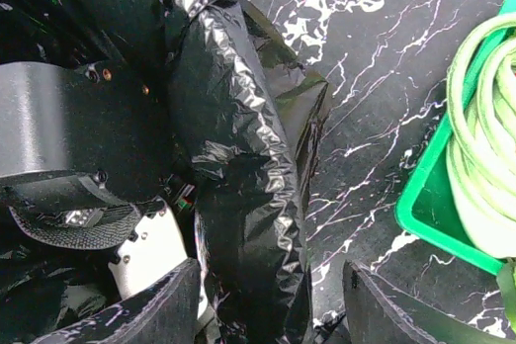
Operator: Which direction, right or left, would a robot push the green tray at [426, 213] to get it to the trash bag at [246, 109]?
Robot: left
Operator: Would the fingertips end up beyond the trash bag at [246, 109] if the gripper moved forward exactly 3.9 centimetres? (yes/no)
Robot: yes
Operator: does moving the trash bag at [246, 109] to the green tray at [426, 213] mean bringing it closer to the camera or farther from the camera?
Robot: farther
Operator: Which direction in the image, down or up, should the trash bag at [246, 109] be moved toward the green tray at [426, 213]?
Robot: down
